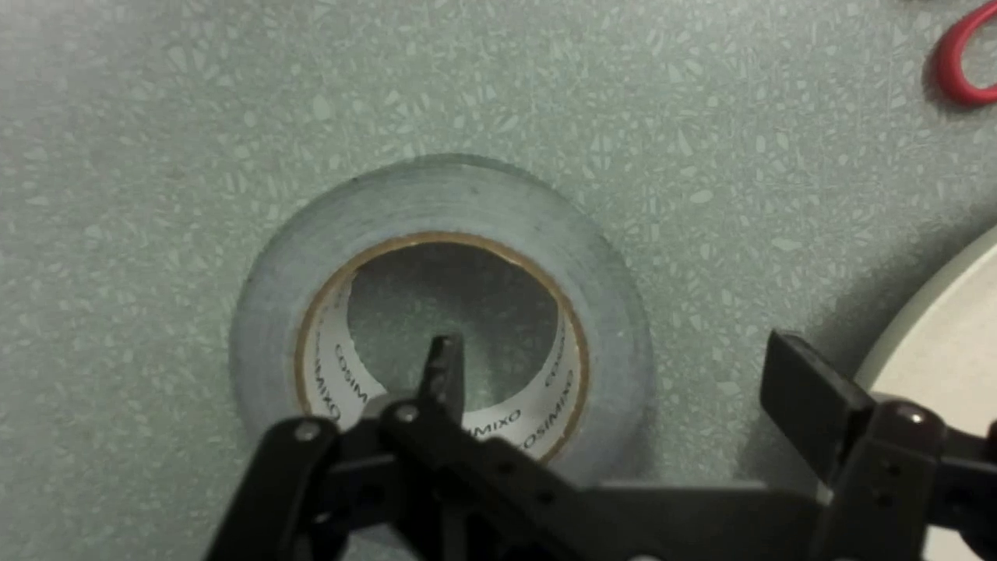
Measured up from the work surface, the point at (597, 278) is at 51 mm.
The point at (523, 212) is 51 mm above the work surface.
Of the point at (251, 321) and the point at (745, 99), the point at (745, 99) is lower.
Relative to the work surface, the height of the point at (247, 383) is 50 mm.
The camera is 197 mm above the work surface.
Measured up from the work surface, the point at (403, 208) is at 51 mm.
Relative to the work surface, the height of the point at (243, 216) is 0 mm.
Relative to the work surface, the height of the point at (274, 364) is 50 mm.
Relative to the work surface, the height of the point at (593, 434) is 51 mm.
